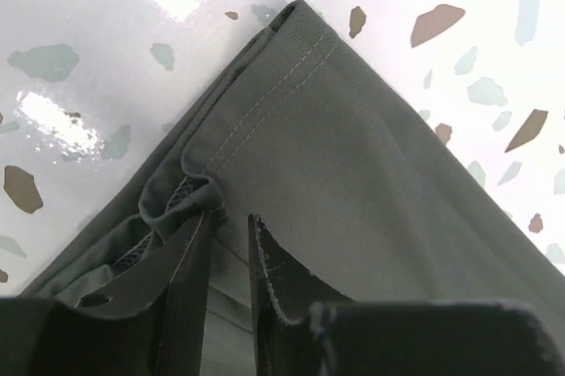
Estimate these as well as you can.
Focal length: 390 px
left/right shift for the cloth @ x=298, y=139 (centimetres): right: 2.8
